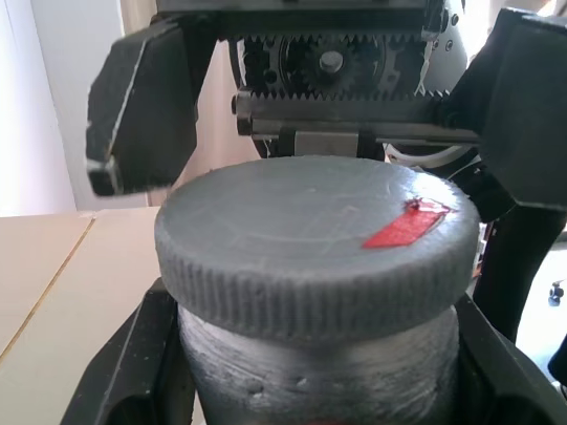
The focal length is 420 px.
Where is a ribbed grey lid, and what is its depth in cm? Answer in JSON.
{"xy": [260, 238], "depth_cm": 5.8}
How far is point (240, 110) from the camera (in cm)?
11.6
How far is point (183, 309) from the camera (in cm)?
6.6
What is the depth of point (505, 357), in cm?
6.2
